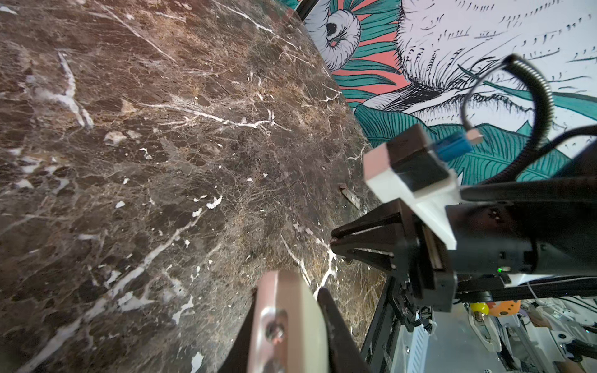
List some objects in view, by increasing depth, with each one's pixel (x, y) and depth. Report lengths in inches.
small brown object: [352, 198]; 17.0 in
yellow plastic object: [483, 308]; 24.4 in
orange plastic object: [498, 309]; 25.2 in

